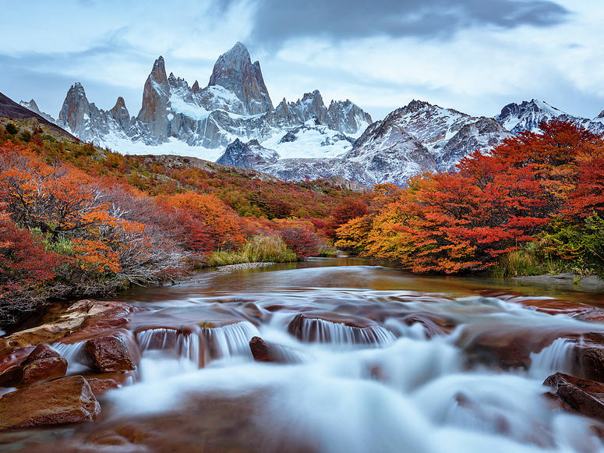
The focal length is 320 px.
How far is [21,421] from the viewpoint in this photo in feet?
9.02

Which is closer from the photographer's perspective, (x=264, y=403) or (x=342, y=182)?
(x=264, y=403)

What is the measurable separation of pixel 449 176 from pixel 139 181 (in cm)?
2147

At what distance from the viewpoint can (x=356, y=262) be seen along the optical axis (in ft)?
59.6

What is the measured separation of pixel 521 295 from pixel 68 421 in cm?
765

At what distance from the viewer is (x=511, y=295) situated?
6753mm

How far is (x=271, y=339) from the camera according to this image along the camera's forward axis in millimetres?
5048

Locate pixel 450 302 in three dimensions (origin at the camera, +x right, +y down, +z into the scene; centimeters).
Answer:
(300, 155, 645)

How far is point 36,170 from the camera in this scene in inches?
378

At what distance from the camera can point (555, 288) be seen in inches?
294

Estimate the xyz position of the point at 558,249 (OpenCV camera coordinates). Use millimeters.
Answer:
(7200, 659, 8960)

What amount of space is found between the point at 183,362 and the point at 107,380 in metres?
0.94

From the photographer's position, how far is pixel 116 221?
7.76 metres

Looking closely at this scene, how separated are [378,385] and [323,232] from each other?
21649mm

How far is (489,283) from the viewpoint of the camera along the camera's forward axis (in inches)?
348

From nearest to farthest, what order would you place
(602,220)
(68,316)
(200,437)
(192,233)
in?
1. (200,437)
2. (68,316)
3. (602,220)
4. (192,233)

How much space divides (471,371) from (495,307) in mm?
2452

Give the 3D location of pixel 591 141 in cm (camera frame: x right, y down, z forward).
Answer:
(1262, -371, 1393)

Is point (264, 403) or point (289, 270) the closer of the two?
point (264, 403)

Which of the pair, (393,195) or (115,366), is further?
(393,195)

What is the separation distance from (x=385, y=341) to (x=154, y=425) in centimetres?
327

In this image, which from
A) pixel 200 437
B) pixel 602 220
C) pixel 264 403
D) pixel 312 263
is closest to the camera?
pixel 200 437

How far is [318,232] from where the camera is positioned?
83.8 feet
